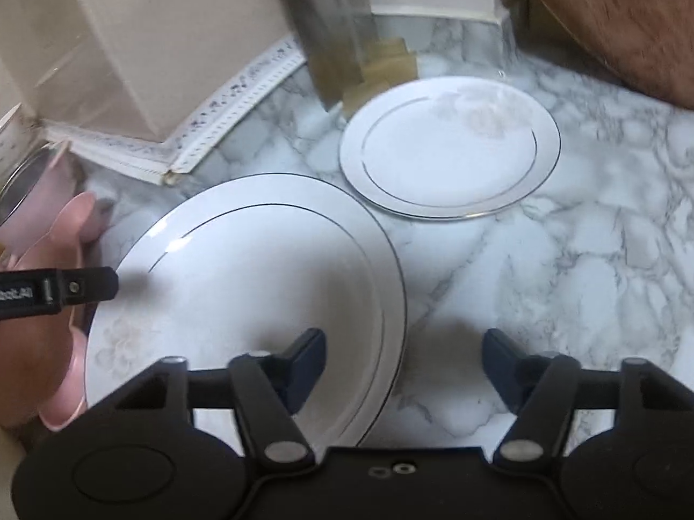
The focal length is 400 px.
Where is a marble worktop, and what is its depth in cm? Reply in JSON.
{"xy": [656, 254], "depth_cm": 20.7}
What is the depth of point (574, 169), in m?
0.255
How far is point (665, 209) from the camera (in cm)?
22.4
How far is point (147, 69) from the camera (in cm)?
19.5
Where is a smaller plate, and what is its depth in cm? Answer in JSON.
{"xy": [449, 158], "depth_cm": 27.5}
